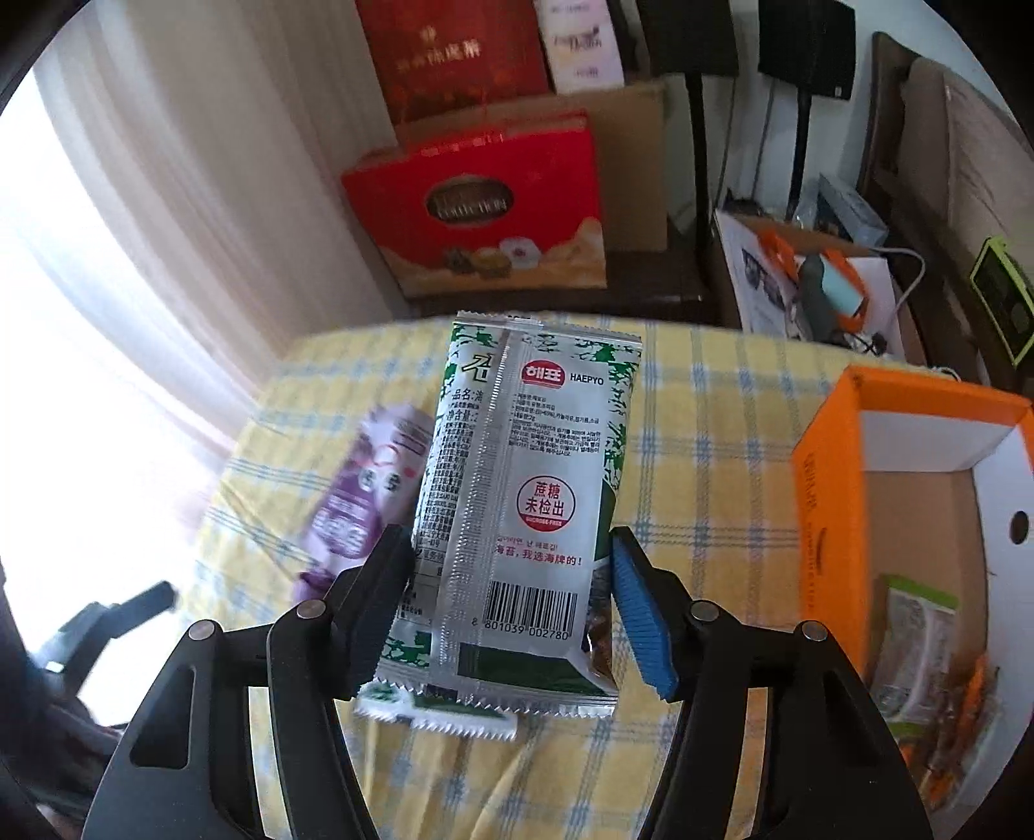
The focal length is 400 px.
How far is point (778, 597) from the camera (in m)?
0.141
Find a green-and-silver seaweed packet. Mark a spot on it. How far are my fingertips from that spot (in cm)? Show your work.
Where the fingertips would meet: pixel (510, 538), depth ≈ 12.9 cm
Green-and-silver seaweed packet: pixel (524, 492), depth ≈ 11.5 cm
Ahead = object depth - fingertip depth = 11.5 - 12.9 = -1.4 cm
Right of the fingertips ≈ 0.4 cm
Down from the fingertips ≈ -1.8 cm
Straight-line distance = √(ahead² + right² + down²) = √((-1.4)² + 0.4² + (-1.8)²) = 2.3 cm
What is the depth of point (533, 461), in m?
0.119
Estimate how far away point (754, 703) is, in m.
0.118
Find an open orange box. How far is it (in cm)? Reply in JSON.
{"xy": [834, 492], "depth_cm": 11.3}
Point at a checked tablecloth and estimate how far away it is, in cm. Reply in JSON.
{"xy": [705, 453], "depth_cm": 18.8}
